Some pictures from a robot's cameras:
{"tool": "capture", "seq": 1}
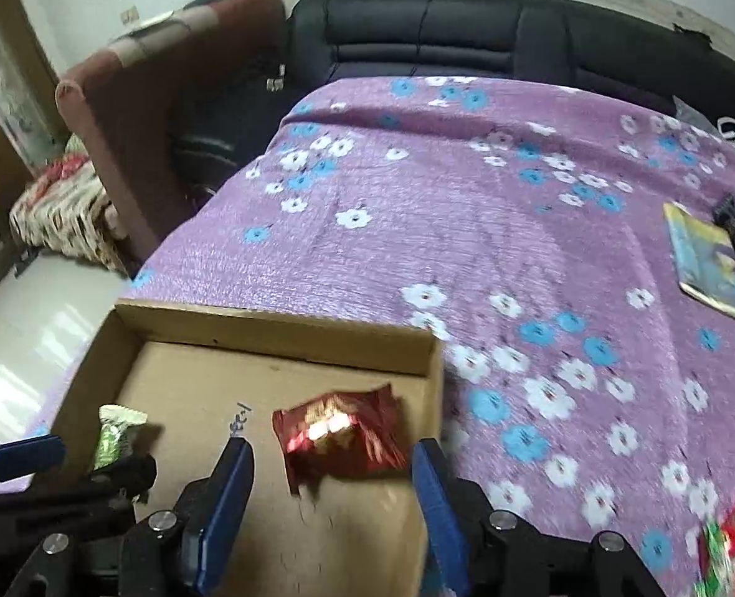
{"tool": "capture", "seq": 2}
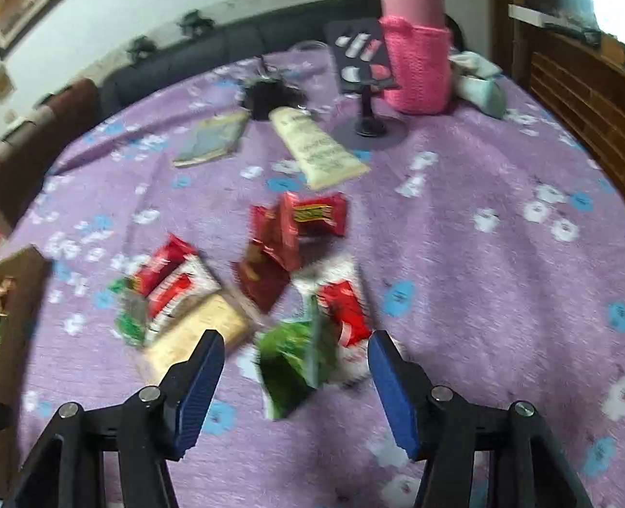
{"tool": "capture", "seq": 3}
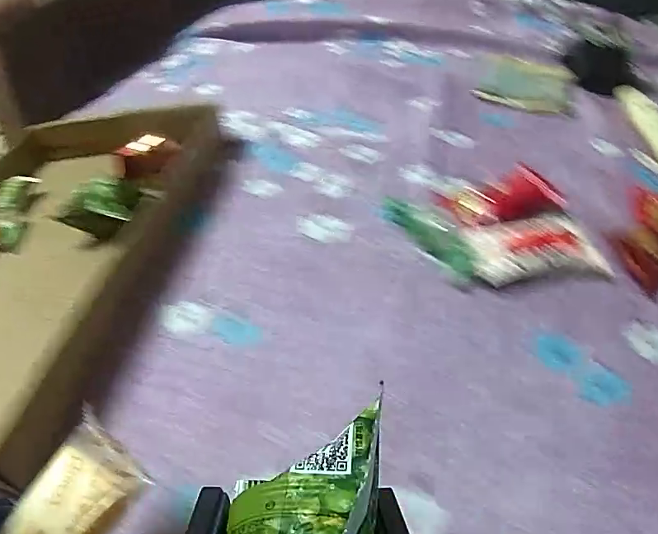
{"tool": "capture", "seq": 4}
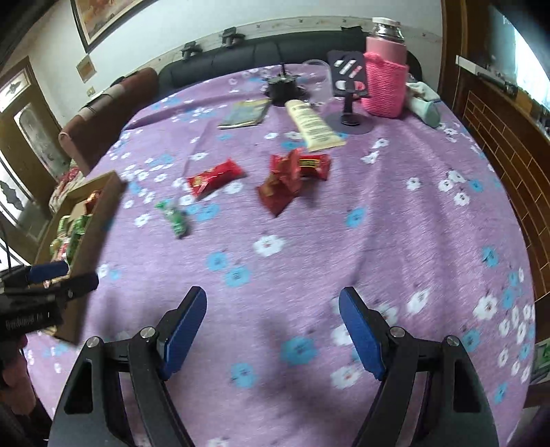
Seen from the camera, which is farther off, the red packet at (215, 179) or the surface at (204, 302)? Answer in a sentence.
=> The red packet at (215, 179) is more distant.
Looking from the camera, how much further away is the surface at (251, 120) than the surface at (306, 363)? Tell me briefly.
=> 20.0 cm more distance.
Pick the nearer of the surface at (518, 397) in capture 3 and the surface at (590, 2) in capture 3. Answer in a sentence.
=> Pretty sure it's the surface at (518, 397) in capture 3.
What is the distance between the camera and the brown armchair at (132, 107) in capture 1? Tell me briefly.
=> About 87.4 cm from the camera.
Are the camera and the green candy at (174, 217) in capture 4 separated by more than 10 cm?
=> yes
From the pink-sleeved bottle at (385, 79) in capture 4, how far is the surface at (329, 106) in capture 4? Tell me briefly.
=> About 12.6 cm apart.
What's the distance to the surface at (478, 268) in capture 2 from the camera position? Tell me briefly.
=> About 16.5 cm.
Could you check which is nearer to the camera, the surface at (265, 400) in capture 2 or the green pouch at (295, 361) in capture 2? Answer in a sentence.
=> I'd say the green pouch at (295, 361) in capture 2.
